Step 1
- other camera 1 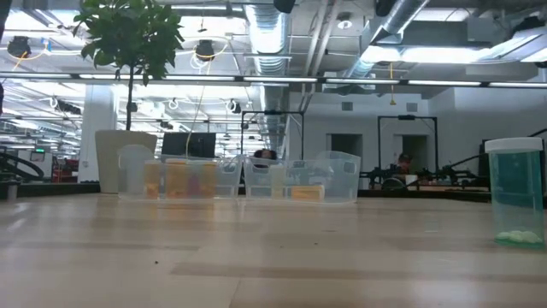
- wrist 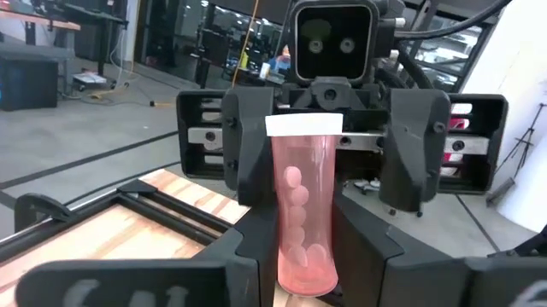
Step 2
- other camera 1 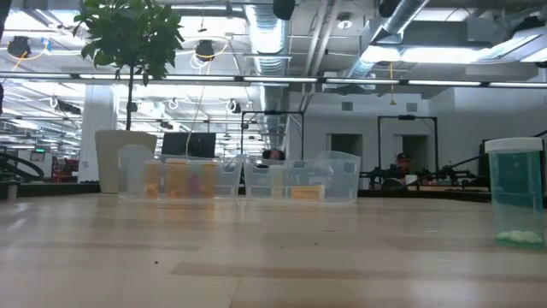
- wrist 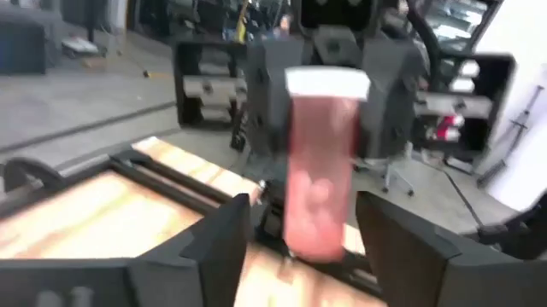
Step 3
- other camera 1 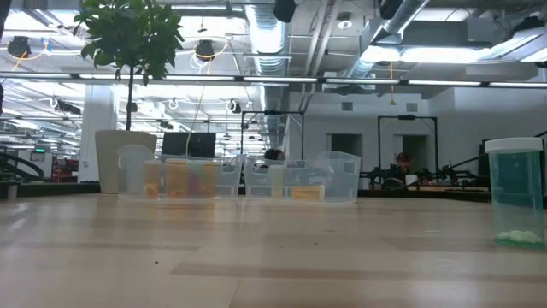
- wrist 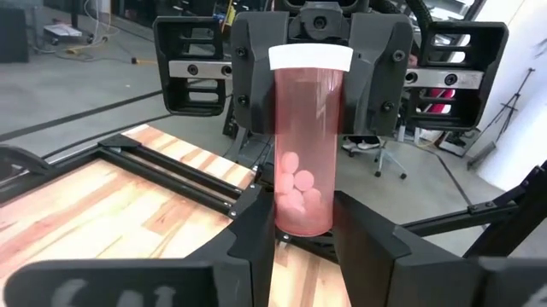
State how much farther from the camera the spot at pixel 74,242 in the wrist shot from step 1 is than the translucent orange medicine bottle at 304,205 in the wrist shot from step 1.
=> By about 37.7cm.
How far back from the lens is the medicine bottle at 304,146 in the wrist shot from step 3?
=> Approximately 9.5cm.
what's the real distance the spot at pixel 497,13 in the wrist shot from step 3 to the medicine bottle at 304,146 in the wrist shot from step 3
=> Best guess: 546.7cm.
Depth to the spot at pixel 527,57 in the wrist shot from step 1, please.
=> Approximately 394.2cm.
